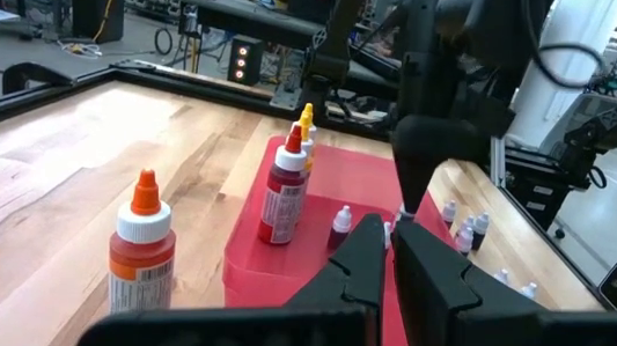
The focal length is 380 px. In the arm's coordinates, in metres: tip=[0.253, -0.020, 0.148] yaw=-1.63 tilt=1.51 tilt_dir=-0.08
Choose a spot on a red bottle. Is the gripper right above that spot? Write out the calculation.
Red bottle: pixel (284, 191)
Going straight down, the gripper lands: below the image
Error right in the image ≈ -0.051 m
Error up in the image ≈ 0.223 m
Image right, in the arm's axes = (cos(yaw), sin(yaw)) = (cos(-1.63), sin(-1.63)) = (-0.059, -0.998)
Image up, in the arm's axes = (-sin(yaw), cos(yaw)) = (0.998, -0.059)
Move = error right * image right + error up * image up = -0.051 * (-0.059, -0.998) + 0.223 * (0.998, -0.059) = (0.226, 0.038) m
New position = tip + move = (0.253, -0.020) + (0.226, 0.038) = (0.479, 0.018) m
Distance to move = sqrt(0.226^2 + 0.038^2) = 0.229 m
Lined up (within 0.02 m)? 0.229 >= 0.02, so no
